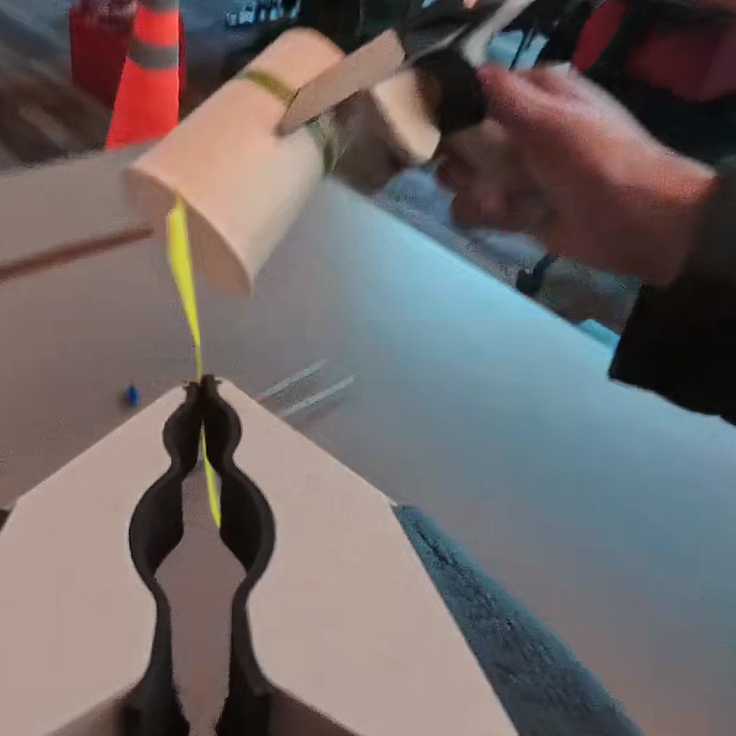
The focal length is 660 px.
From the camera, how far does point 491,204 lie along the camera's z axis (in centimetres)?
39.8

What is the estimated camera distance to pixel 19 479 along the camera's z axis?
350mm

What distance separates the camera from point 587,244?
392mm

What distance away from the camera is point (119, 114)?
1690 millimetres

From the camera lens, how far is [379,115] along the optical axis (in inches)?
13.19

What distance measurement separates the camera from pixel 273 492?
0.319 feet

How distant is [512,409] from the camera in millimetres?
503

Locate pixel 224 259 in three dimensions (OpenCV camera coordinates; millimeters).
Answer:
(-71, -51, 317)

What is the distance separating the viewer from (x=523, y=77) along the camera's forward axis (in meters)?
0.382

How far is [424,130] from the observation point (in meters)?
0.347
